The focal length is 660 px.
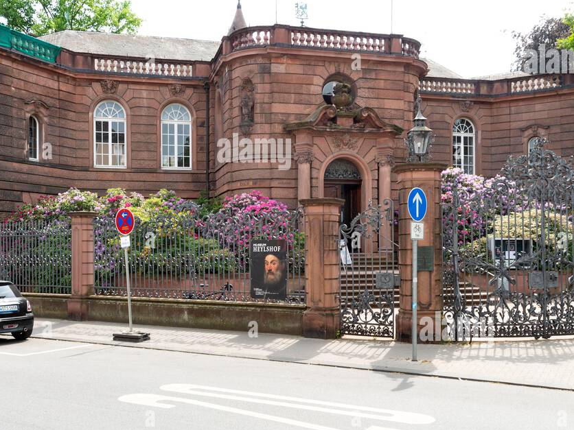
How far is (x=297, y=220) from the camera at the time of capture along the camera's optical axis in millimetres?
14592

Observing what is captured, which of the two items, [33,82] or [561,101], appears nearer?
[33,82]

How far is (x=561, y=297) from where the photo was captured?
14149 mm

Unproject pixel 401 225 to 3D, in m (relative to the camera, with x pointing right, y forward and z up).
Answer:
(2.34, 13.61, -0.20)

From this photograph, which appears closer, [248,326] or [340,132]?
[248,326]

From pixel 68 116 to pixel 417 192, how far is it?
19739mm

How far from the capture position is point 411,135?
523 inches

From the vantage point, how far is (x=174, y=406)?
7920 mm

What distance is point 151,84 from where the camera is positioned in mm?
28767

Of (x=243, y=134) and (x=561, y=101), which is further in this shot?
(x=561, y=101)

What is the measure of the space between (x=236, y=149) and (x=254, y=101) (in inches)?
77.3

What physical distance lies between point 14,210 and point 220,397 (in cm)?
1831

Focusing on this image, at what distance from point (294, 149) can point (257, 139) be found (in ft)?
4.79

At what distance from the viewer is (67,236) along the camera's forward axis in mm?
17814

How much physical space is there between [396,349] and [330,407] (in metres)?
4.88

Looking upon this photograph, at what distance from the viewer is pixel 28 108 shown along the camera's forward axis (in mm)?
25191

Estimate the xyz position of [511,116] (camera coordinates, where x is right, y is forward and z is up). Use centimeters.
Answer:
(1063, 3153, 468)

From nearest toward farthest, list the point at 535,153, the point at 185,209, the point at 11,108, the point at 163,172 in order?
the point at 535,153 < the point at 185,209 < the point at 11,108 < the point at 163,172

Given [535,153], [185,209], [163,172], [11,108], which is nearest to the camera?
[535,153]

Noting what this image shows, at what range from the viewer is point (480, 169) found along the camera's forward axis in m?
31.8

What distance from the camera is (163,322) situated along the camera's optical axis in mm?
16183

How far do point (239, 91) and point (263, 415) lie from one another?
18872 mm

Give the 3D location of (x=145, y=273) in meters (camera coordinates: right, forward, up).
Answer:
(-3.65, 16.80, -1.52)
